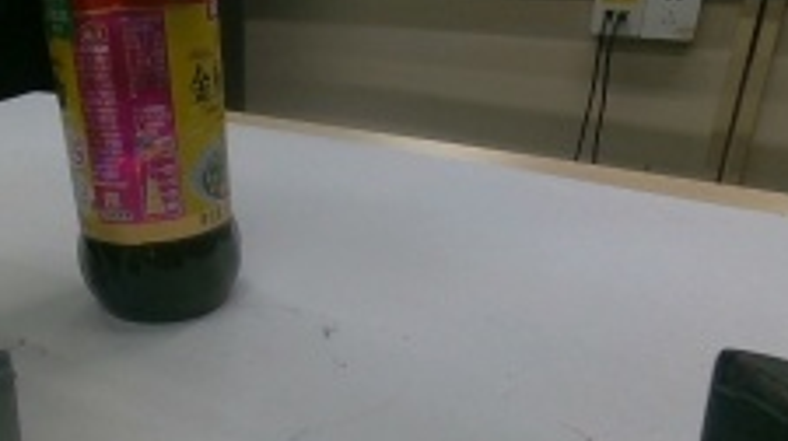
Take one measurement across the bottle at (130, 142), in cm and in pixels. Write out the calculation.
Actual span ≈ 5.6 cm
Edge pixels: (67, 150), (223, 132)
Span in the image = √((223 - 67)² + (150 - 132)²) = 157 px
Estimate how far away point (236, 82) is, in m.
1.707
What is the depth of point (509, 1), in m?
1.427
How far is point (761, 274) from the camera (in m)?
0.323
